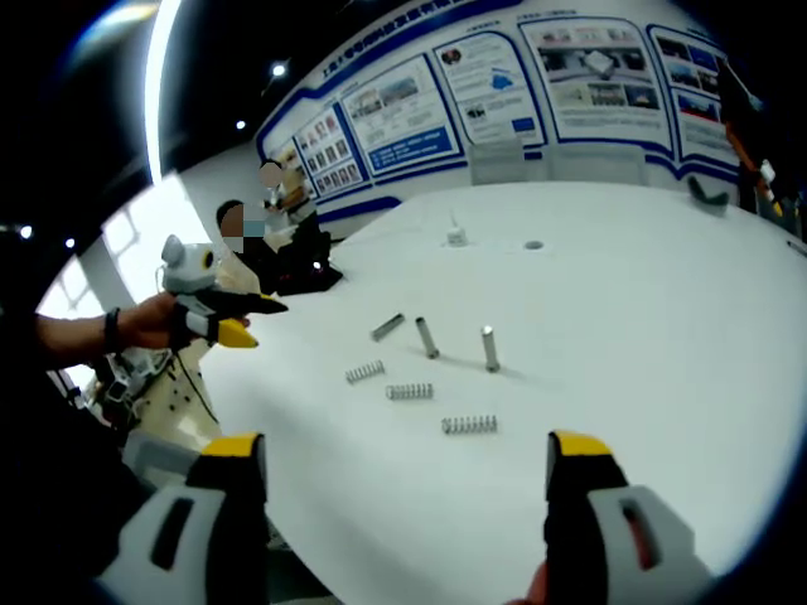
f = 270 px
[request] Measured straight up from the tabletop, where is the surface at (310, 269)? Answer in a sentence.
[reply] It's 47 millimetres up.
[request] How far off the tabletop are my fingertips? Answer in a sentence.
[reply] I'd estimate 113 millimetres.
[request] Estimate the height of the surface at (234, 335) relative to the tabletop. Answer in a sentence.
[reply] Its height is 151 millimetres.
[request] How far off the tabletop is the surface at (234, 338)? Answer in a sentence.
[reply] It's 148 millimetres up.
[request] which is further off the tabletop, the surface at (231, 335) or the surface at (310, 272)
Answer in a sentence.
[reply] The surface at (231, 335) is higher.
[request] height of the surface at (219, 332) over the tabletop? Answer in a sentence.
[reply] Its height is 160 millimetres.
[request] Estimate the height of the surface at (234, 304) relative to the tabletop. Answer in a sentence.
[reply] It's 147 millimetres up.
